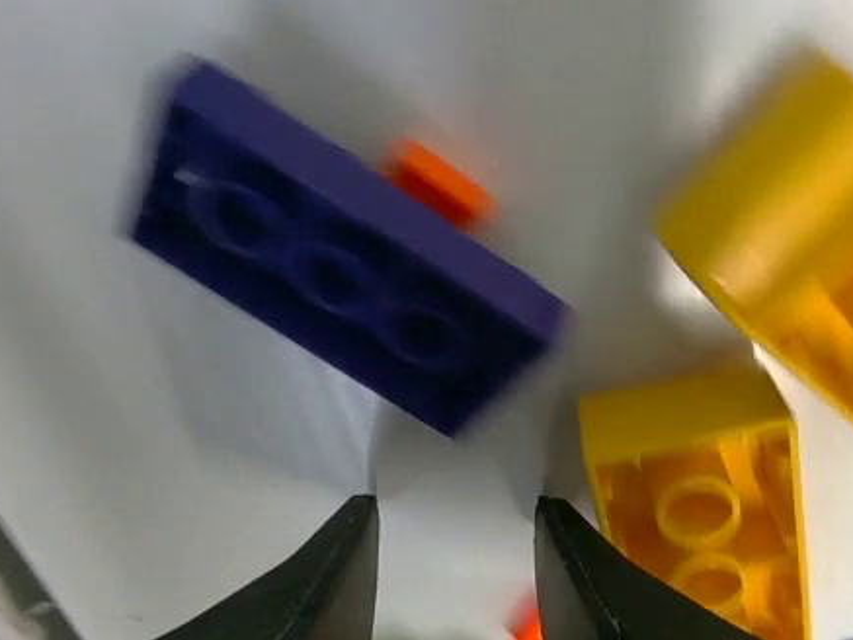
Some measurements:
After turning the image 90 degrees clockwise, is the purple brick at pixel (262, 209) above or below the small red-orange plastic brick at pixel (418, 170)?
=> above
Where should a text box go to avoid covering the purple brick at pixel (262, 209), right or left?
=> right
